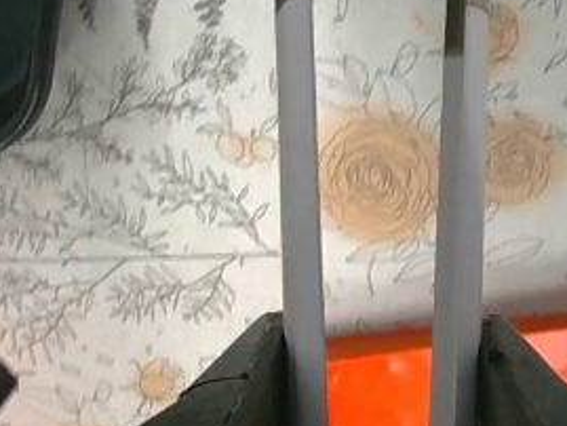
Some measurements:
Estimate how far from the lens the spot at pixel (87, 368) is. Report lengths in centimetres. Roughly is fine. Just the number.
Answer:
35
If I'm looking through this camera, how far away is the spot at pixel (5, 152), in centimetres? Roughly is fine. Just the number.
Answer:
32
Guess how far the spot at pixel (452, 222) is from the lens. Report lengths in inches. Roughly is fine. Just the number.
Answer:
5
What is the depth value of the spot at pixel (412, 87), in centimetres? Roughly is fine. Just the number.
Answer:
27
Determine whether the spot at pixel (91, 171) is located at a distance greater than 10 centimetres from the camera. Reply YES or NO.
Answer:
YES
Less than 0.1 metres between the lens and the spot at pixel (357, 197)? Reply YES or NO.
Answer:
NO
